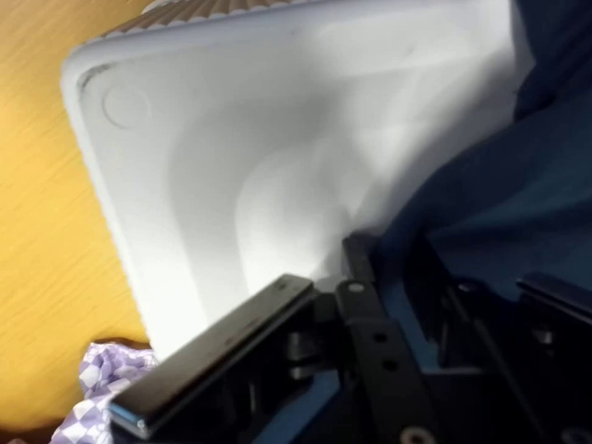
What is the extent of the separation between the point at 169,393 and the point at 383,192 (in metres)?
0.11

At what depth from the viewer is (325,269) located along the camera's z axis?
0.595ft

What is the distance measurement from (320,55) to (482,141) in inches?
2.64

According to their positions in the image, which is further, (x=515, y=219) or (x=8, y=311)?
(x=8, y=311)

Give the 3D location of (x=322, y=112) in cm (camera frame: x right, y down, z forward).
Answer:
(0.9, -3.6, 15.0)

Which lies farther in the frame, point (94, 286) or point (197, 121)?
point (94, 286)

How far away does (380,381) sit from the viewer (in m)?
0.08

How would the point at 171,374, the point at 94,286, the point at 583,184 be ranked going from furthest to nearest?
1. the point at 94,286
2. the point at 583,184
3. the point at 171,374

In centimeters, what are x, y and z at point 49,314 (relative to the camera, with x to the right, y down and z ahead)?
(-19.4, 7.3, 36.4)

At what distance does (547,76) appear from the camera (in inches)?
5.89

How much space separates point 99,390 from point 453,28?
367mm

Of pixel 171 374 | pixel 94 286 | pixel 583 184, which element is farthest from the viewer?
pixel 94 286

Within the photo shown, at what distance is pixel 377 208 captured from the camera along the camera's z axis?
0.17 m

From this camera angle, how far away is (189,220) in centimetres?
16.4

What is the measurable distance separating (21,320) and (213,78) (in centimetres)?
31.9

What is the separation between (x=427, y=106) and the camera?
151 millimetres

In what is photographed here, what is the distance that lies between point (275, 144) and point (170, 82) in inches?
1.51

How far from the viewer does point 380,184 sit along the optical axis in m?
0.17

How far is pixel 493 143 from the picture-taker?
156mm

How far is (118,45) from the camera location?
135 mm

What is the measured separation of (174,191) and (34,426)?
1.237 ft

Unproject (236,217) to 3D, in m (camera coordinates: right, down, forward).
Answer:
(-0.022, -0.002, 0.166)

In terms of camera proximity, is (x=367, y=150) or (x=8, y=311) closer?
(x=367, y=150)
